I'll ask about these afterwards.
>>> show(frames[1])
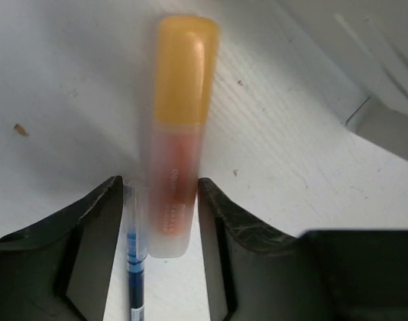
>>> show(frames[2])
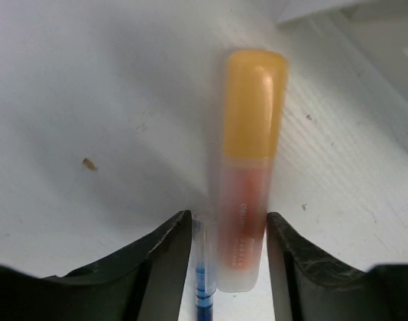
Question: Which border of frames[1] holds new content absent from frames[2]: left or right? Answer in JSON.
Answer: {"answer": "right"}

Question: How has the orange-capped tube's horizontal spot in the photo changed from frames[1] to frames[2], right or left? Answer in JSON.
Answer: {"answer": "right"}

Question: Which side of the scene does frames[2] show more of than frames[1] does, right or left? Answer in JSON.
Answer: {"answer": "left"}

